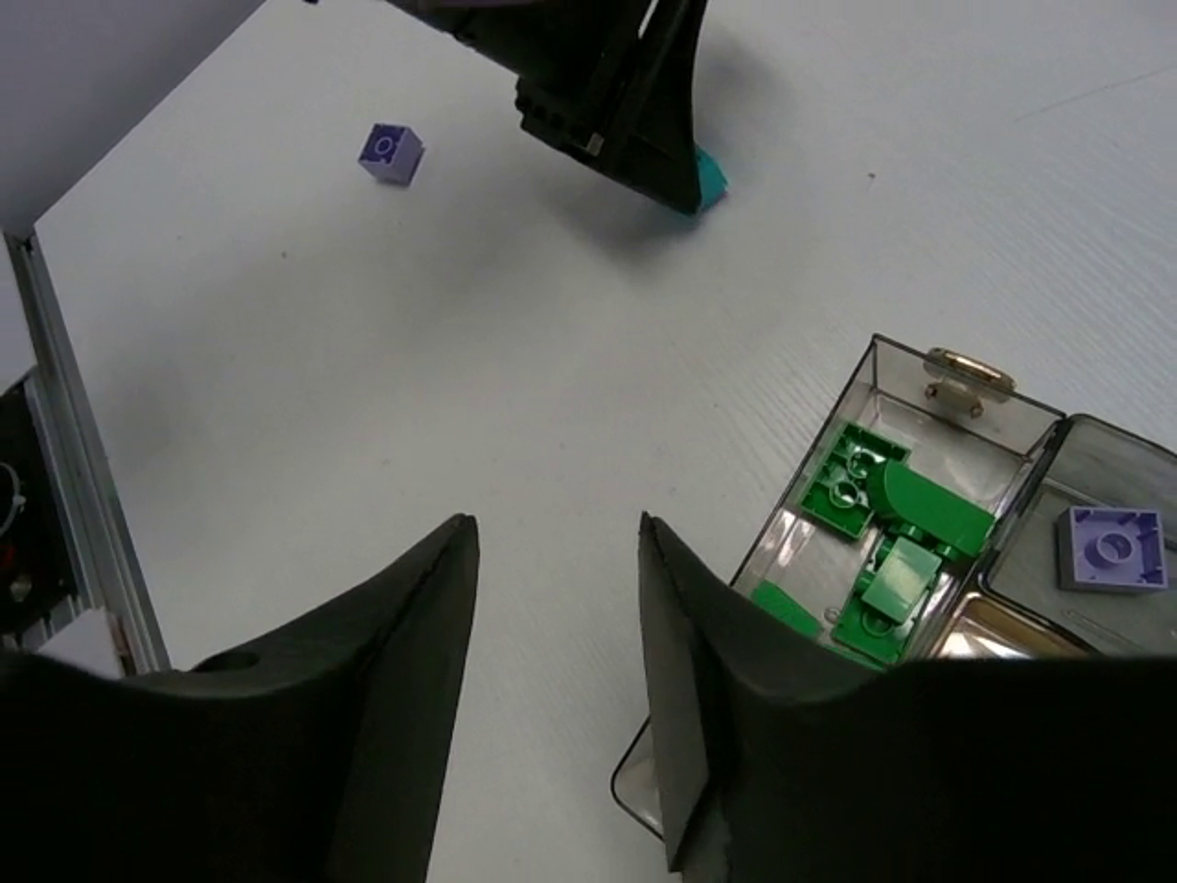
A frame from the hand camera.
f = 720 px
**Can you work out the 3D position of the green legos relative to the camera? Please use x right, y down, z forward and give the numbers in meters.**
0.129, 0.053, 0.294

